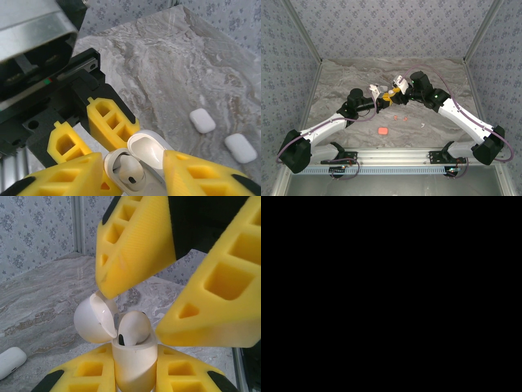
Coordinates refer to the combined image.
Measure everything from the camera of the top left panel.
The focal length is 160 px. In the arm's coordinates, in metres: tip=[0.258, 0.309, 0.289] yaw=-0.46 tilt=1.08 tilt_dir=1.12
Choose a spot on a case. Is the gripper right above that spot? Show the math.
Case: pixel (116, 161)
Where the gripper would land: (133, 160)
Error right in the picture ≈ -0.011 m
Error up in the picture ≈ 0.000 m
Picture right, in the arm's axes = (cos(yaw), sin(yaw)) = (cos(-0.46), sin(-0.46)) = (0.896, -0.444)
Picture up, in the arm's axes = (-sin(yaw), cos(yaw)) = (0.444, 0.896)
Move = error right * picture right + error up * picture up = -0.011 * (0.896, -0.444) + 0.000 * (0.444, 0.896) = (-0.010, 0.005) m
New position = tip + move = (0.258, 0.309) + (-0.010, 0.005) = (0.248, 0.314) m
Length of the move = sqrt((-0.010)^2 + 0.005^2) = 0.011 m
Lined up (within 0.02 m)? 0.011 < 0.02, so yes
